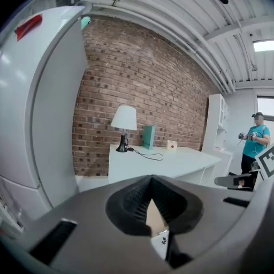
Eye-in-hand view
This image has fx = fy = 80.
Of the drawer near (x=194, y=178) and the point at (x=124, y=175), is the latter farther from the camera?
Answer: no
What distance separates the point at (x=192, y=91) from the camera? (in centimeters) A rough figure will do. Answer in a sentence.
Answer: The point at (x=192, y=91) is at a depth of 100 cm.
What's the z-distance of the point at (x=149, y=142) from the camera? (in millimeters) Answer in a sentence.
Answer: The point at (x=149, y=142) lies at roughly 746 mm from the camera.
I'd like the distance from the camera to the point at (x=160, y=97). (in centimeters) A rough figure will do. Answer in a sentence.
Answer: Looking through the camera, the point at (x=160, y=97) is about 86 cm away.
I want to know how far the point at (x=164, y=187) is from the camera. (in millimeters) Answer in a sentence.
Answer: Measured from the camera, the point at (x=164, y=187) is 77 mm away.
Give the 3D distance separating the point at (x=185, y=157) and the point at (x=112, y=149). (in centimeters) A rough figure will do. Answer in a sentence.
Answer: Measured point to point, the point at (x=185, y=157) and the point at (x=112, y=149) are 64 cm apart.
